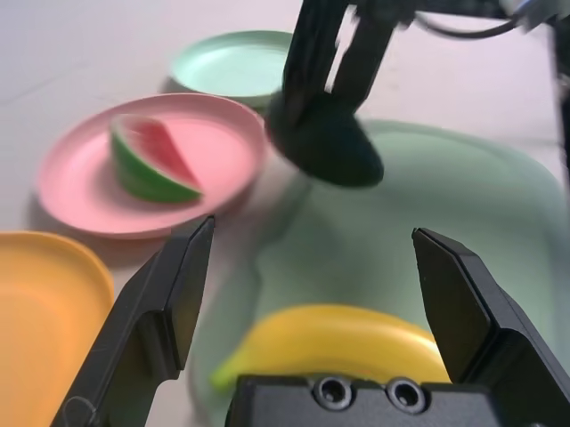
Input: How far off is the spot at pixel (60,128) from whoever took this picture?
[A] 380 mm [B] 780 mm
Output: [A] 380 mm
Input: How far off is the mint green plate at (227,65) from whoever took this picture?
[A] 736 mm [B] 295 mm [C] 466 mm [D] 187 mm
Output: [C] 466 mm
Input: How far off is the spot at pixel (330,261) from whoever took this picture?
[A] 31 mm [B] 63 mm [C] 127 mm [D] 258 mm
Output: [D] 258 mm
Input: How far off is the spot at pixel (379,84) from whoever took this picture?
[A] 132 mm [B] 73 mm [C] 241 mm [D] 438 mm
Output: [D] 438 mm
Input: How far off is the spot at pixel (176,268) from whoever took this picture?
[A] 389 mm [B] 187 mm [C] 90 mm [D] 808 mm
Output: [C] 90 mm
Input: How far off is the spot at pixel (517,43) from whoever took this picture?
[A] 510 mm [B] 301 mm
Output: [A] 510 mm
